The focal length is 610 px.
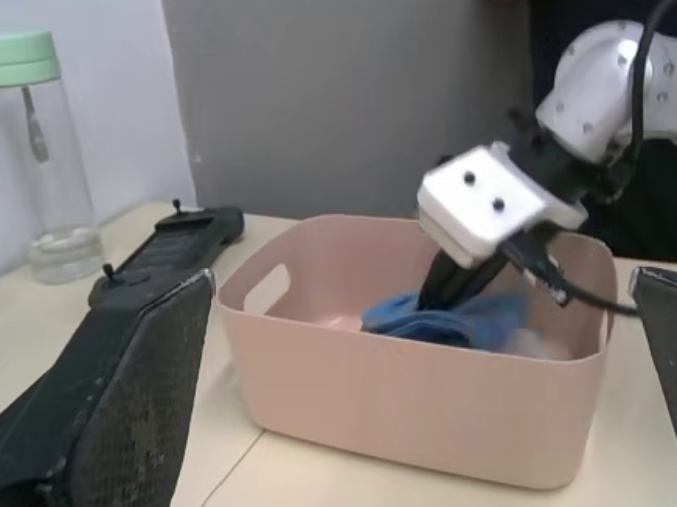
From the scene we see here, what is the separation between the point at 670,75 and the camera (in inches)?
11.18

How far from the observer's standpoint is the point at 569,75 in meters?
0.31

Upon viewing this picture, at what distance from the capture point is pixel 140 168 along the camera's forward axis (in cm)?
83.8

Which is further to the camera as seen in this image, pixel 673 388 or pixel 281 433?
pixel 281 433

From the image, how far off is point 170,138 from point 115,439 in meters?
0.86

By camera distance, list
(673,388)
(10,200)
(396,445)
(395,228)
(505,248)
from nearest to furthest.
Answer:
1. (673,388)
2. (505,248)
3. (396,445)
4. (395,228)
5. (10,200)

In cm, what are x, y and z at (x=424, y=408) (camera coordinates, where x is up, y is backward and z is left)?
(-8.5, -33.9, -4.7)

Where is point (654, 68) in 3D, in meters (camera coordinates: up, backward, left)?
(0.090, -0.287, -0.153)

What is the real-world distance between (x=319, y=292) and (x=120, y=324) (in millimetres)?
429

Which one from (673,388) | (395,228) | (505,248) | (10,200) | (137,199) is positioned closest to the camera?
(673,388)

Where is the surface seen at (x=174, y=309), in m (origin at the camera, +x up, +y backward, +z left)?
(-0.007, -0.083, 0.022)

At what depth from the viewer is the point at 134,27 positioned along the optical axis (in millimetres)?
796

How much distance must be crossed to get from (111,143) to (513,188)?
629 millimetres

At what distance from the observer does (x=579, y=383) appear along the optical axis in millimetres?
306

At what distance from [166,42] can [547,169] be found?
2.251 ft

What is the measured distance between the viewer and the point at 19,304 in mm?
615

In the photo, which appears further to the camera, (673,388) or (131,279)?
(131,279)

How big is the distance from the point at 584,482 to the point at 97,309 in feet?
1.12

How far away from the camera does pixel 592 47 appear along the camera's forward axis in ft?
0.97

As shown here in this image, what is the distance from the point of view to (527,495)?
34.2 centimetres

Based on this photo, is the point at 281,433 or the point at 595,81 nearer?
the point at 595,81

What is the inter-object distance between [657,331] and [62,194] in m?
0.65

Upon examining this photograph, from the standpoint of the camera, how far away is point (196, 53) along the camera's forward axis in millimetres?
846
